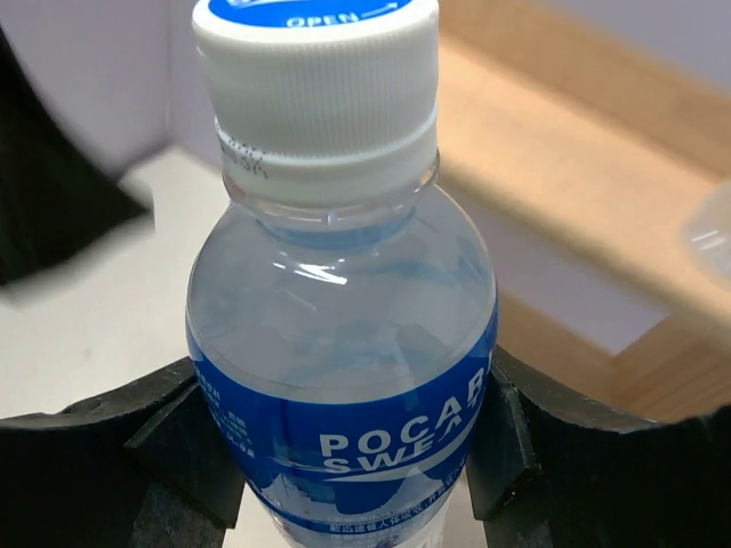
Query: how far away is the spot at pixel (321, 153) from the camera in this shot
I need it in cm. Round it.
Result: 6 cm
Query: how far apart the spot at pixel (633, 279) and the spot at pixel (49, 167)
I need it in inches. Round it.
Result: 10 in
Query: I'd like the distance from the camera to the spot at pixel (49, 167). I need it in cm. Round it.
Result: 16 cm
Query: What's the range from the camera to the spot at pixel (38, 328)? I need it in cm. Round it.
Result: 54 cm
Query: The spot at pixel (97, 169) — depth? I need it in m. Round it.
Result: 0.19 m
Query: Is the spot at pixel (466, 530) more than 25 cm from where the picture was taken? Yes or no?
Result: Yes
